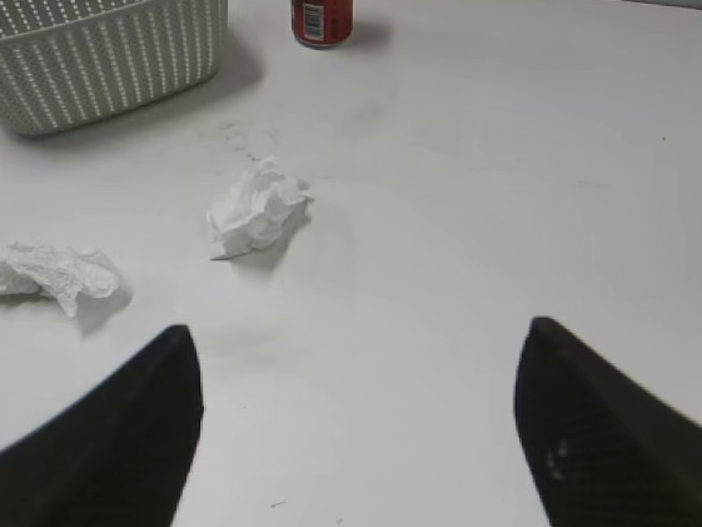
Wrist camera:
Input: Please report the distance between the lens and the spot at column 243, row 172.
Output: Around 44.3 cm.
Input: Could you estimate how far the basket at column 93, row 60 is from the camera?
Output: Around 42.2 cm.
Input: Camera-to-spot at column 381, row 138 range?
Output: Around 46.8 cm.
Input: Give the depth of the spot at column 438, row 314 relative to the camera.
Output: Around 36.9 cm.
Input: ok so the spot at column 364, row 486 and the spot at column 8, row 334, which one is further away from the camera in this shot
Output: The spot at column 8, row 334.
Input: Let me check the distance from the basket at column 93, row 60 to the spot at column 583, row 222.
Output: Around 35.2 cm.
